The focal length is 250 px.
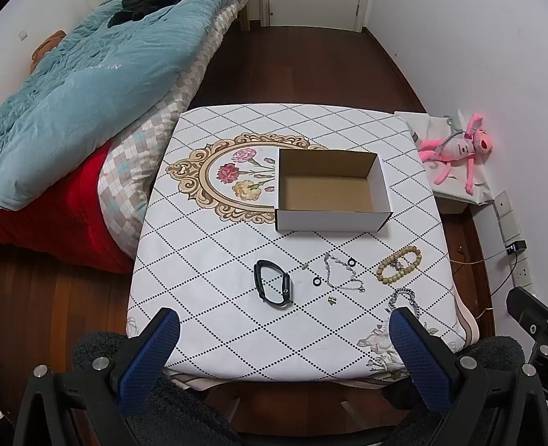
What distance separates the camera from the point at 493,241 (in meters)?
0.687

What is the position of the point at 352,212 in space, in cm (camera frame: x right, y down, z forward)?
(11.4, -1.6, 35.7)

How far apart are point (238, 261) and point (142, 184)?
0.962ft

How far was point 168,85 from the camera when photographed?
569 mm

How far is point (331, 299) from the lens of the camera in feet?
1.203

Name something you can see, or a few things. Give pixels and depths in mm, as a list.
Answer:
- table (216,326): 352 mm

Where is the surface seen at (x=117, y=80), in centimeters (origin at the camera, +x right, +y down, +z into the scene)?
(-36.0, -32.9, 43.1)

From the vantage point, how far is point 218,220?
0.431 meters

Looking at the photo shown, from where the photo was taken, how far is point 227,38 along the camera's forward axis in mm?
1683

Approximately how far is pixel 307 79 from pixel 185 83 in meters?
0.951

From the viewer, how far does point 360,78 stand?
136.8 centimetres

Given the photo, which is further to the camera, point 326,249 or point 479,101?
point 479,101

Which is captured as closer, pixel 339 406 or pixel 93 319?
pixel 339 406

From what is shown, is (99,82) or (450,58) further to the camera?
(450,58)

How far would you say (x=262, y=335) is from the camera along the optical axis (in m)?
0.345

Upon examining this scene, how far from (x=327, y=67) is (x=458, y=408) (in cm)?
177.4

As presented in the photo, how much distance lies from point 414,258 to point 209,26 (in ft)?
3.407

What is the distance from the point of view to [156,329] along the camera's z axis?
87mm
